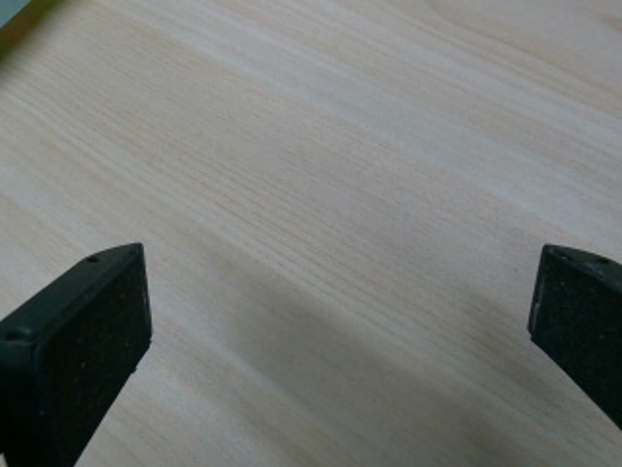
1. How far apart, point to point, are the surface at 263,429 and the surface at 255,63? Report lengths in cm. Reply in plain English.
From the surface at 263,429 to the surface at 255,63 it is 11.9 centimetres.
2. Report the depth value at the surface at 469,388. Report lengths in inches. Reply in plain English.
Measured from the camera, the surface at 469,388 is 4.4 inches away.
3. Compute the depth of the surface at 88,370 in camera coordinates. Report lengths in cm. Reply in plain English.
The z-distance from the camera to the surface at 88,370 is 6.4 centimetres.
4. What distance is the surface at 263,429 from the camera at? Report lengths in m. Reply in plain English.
From where the picture was taken, the surface at 263,429 is about 0.116 metres away.
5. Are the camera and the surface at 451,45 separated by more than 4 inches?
yes
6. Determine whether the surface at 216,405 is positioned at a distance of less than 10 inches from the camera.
yes
